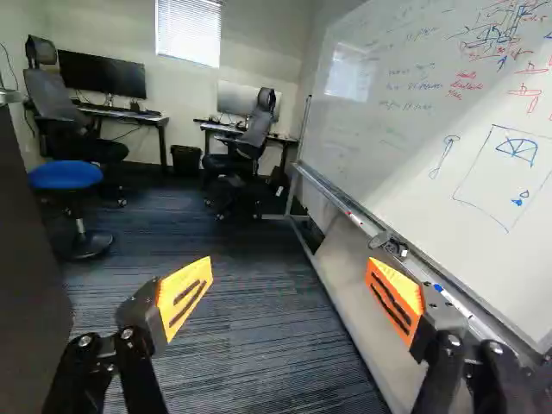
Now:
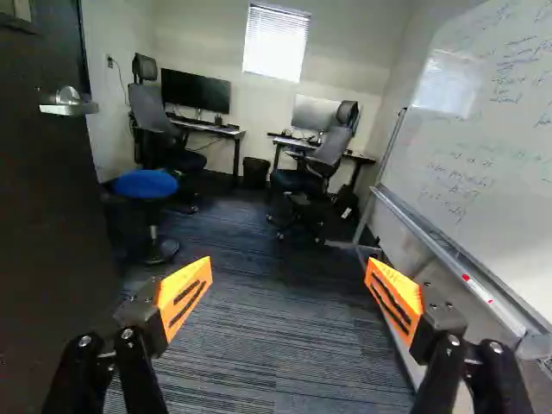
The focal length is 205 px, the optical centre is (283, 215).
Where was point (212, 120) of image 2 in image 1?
[127, 106]
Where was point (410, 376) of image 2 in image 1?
[331, 297]
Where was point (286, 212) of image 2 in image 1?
[223, 195]
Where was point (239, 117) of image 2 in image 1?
[158, 103]
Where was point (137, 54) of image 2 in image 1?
[31, 36]
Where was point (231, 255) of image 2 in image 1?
[173, 239]
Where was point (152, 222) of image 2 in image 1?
[77, 216]
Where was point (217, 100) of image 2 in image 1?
[130, 85]
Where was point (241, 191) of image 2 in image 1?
[172, 180]
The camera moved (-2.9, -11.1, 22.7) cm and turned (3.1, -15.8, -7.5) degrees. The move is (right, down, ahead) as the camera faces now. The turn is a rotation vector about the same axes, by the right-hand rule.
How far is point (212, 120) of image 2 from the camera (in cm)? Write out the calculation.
Same point in image 1: (127, 106)
Lens distortion: small
Without the rotation = (127, 106) rotated by (-3.1, 15.8, 7.5) degrees = (217, 121)
Parallax in x = 217 - 212 = 5 px, too small to triangulate
Estimated depth ≈ 279.7 cm
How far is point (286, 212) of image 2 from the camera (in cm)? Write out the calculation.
Same point in image 1: (223, 195)
Lens distortion: small
Without the rotation = (223, 195) rotated by (-3.1, 15.8, 7.5) degrees = (283, 203)
Parallax in y = 203 - 212 = -9 px, too small to triangulate
Estimated depth ≈ 246.2 cm
